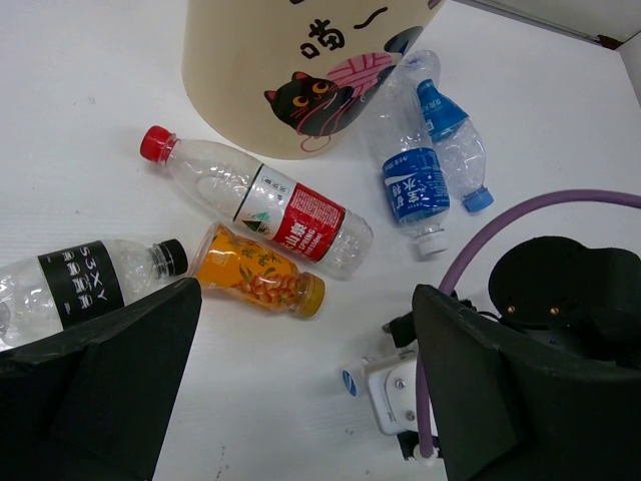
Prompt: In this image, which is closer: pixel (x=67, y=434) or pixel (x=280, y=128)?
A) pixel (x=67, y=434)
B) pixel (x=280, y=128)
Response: A) pixel (x=67, y=434)

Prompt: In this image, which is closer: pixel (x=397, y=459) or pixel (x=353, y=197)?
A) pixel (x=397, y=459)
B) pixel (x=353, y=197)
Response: A) pixel (x=397, y=459)

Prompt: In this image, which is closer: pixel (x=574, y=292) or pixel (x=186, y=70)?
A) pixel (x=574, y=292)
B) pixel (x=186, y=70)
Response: A) pixel (x=574, y=292)

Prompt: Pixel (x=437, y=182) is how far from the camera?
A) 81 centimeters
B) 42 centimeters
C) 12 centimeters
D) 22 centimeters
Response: B) 42 centimeters

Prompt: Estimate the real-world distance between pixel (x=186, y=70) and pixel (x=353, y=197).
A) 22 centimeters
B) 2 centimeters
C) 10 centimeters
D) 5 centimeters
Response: A) 22 centimeters

